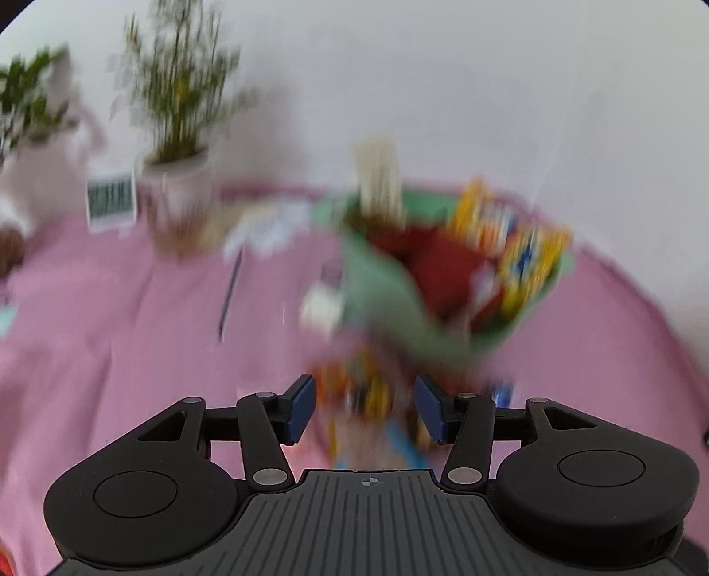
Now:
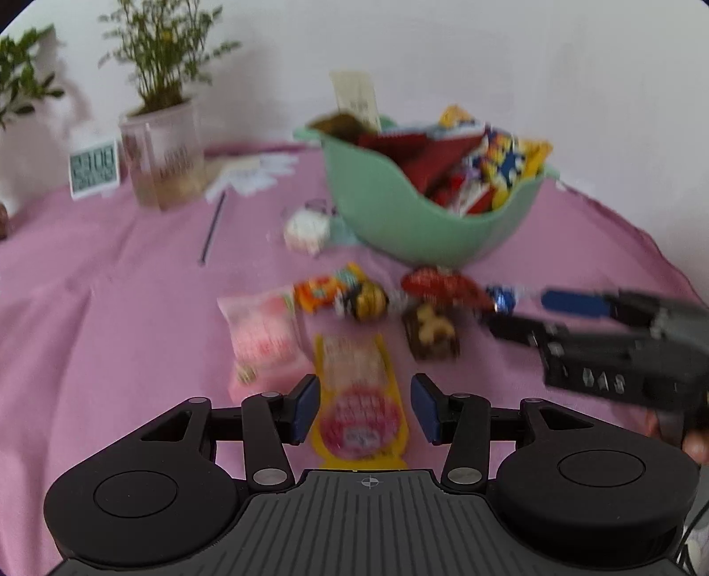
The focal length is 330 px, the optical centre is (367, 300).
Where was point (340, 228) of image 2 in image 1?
[354, 312]
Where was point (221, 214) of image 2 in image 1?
[238, 278]
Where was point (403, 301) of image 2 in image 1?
[408, 398]
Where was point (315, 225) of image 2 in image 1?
[330, 309]
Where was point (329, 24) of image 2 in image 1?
[355, 66]
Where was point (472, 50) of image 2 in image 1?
[499, 98]
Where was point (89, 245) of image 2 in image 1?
[107, 296]
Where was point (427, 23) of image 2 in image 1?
[456, 68]
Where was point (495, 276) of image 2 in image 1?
[499, 364]
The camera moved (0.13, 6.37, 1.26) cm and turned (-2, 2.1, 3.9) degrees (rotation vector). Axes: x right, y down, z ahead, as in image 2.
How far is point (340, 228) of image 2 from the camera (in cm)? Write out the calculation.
In image 1: (354, 312)
Lens distortion: small
With the camera's turn undone = (354, 312) rotated by (2, -2.1, -3.9) degrees = (342, 302)
Shift in y = 302 - 228 = 74 px
Pixels from centre = 302 - 300 = 2 px
Depth = (focal length * move down - pixels from centre * move ahead) / shift = (330 * 6.37 - 2 * 1.26) / 74 = (2102.1 - 2.52) / 74 = 2099.58 / 74 = 28.4 cm
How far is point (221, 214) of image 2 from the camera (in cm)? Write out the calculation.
In image 1: (238, 278)
Lens distortion: too large to triangulate
Depth by eye ~ 30.6 cm
